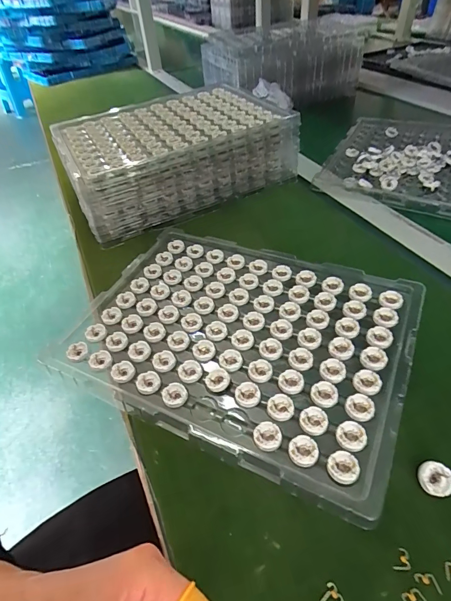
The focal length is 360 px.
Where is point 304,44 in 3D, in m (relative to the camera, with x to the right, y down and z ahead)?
(0.186, -0.598, 0.838)

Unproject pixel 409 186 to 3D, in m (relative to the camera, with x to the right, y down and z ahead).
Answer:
(0.296, -0.183, 0.576)

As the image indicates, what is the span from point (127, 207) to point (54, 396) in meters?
0.92

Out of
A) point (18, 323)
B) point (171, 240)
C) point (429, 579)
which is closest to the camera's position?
point (429, 579)

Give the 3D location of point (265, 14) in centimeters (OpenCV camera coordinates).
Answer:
(14.3, -101.6, 127.2)

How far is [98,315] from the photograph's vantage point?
42.0cm

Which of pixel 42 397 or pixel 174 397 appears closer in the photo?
pixel 174 397

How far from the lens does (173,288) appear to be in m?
0.44

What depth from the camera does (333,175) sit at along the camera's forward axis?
603 millimetres

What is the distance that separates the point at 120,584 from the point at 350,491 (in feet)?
0.55

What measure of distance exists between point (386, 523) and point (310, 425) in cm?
8.4

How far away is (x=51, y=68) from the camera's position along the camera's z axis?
1.28 meters

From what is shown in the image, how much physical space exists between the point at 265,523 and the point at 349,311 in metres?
0.22

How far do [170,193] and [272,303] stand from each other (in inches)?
9.67

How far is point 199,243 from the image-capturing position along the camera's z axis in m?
0.50

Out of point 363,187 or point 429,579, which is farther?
point 363,187

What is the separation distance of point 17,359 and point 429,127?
1.43m

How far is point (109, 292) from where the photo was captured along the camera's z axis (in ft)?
1.47

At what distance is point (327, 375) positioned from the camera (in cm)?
33.9

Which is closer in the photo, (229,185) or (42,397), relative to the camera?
(229,185)

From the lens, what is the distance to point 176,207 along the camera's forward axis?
0.55 m

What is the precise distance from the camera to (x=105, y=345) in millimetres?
390

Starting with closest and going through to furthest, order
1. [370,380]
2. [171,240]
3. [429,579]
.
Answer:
[429,579] < [370,380] < [171,240]
